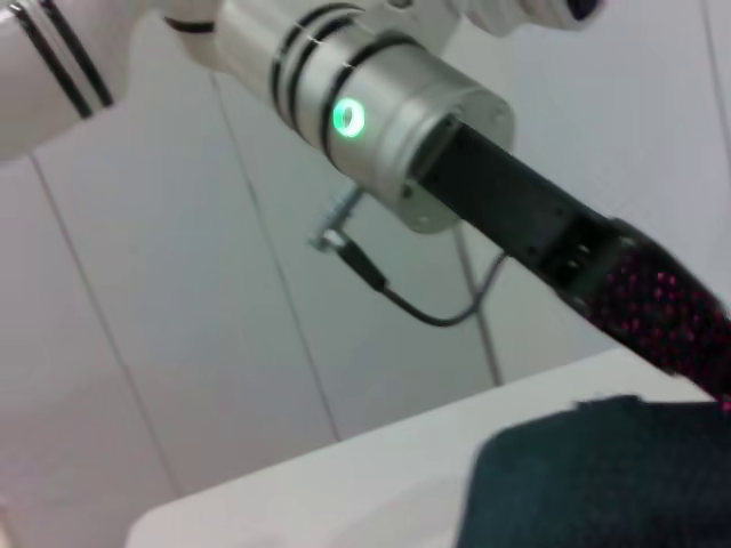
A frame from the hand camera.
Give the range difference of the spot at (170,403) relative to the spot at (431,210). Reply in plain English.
My estimate is 1.18 m.

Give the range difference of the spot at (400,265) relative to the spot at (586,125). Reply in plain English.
My estimate is 0.70 m.

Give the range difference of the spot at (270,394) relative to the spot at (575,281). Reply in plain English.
My estimate is 1.25 m.

